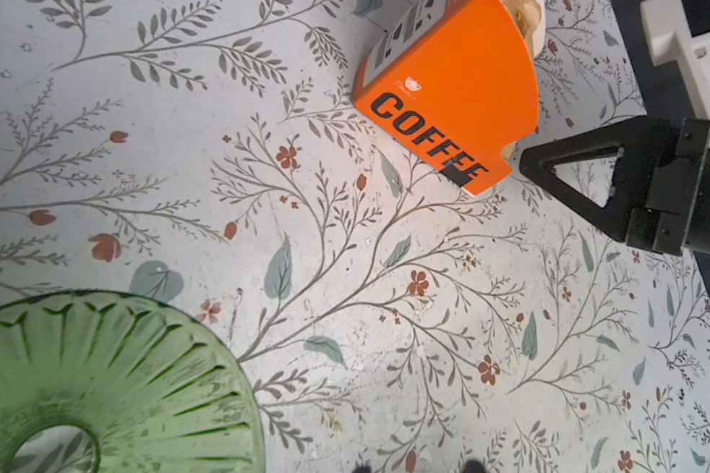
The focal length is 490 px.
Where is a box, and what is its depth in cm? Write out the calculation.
Location: (447, 75)
Opposite edges: (416, 2), (538, 111)
Apparent size = √((538 − 416)² + (111 − 2)²) = 164 px
True size ≈ 8.8 cm
Distance = focal length × true size ÷ apparent size = 490 × 8.8 ÷ 164 = 26.3 cm
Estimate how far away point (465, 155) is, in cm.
32.0
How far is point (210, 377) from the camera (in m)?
0.151
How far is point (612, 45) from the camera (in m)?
0.564
